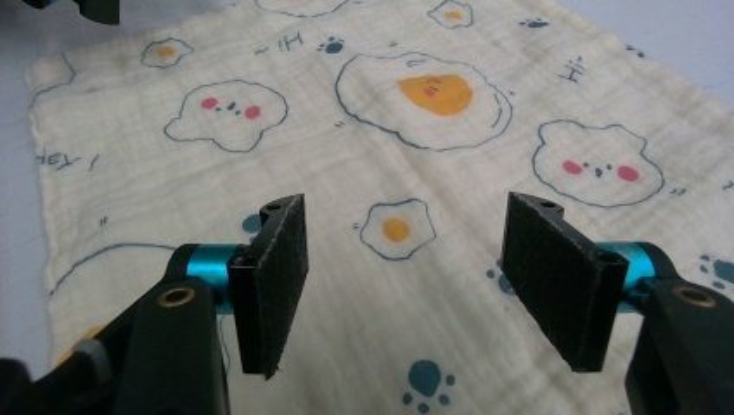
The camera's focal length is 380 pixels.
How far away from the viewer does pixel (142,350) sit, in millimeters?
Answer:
53 mm.
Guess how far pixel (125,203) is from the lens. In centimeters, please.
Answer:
15.8 cm.
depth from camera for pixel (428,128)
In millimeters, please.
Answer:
180 mm.
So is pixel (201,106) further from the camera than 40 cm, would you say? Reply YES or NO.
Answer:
NO.
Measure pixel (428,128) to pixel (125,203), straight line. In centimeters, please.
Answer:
13.8 cm.
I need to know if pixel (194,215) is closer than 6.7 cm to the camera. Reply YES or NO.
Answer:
NO.
